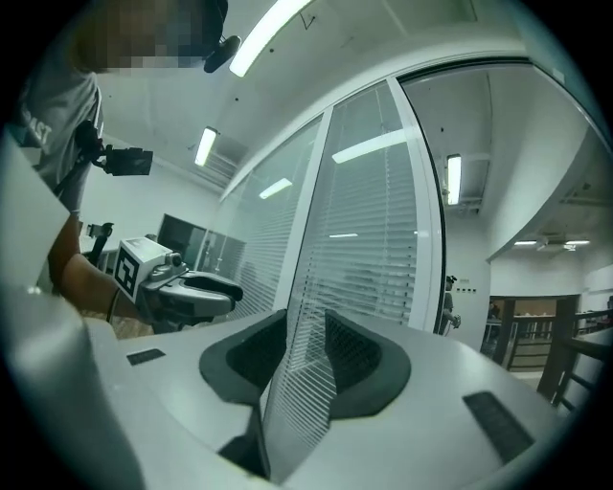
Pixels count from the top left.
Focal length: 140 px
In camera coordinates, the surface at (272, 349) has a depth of 7.8 cm.
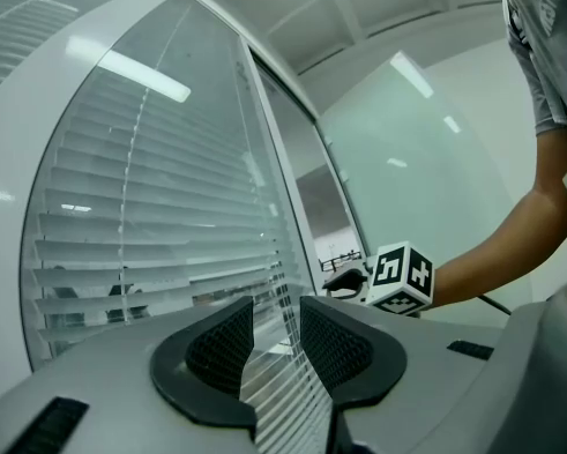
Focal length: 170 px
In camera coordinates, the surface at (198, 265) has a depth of 19.2 cm.
